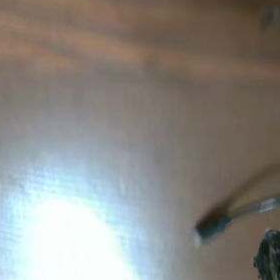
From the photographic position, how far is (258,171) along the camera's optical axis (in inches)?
8.91

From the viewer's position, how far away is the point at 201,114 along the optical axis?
221 millimetres

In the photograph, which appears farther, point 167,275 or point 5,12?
point 167,275

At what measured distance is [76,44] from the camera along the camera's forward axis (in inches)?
8.48

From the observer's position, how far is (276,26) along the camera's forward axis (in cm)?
21.1

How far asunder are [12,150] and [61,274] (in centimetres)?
10.5

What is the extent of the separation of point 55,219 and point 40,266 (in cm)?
4.3

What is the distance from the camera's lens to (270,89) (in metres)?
0.22

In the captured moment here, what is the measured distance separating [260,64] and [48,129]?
0.473 ft

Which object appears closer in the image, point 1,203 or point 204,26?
point 204,26

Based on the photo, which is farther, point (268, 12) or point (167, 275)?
point (167, 275)

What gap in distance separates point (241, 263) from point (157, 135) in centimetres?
10.8

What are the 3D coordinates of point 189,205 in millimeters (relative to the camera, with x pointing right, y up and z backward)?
(34, -46, -232)

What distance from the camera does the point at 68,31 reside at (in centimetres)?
21.4

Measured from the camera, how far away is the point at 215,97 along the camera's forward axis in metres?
0.22

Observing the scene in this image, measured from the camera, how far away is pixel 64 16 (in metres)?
0.21

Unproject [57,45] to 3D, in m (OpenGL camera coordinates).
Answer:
(-0.056, 0.064, -0.216)
